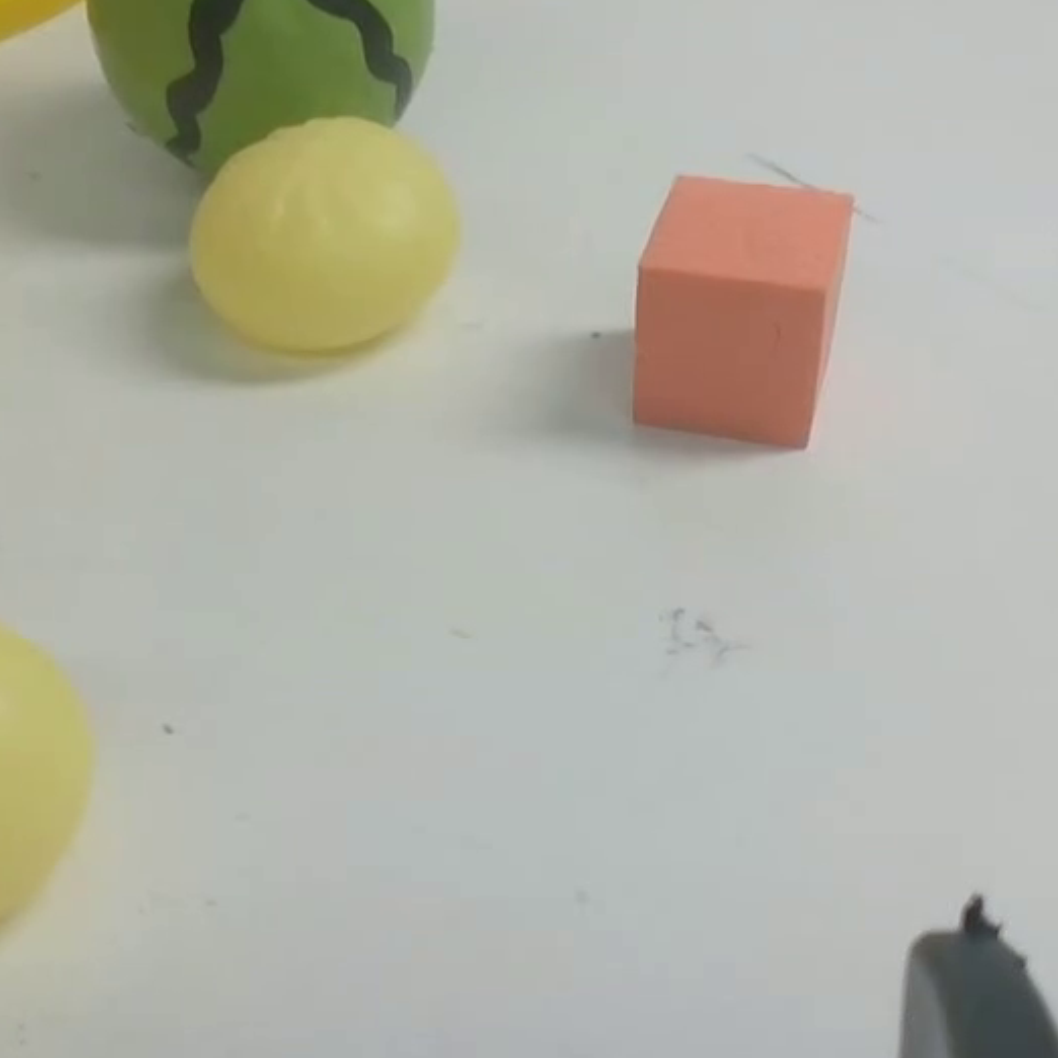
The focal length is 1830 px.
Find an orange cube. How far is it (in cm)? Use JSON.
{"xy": [740, 268], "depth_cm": 32.3}
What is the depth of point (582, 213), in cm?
40.6
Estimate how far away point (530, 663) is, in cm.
30.6
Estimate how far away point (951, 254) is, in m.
0.387
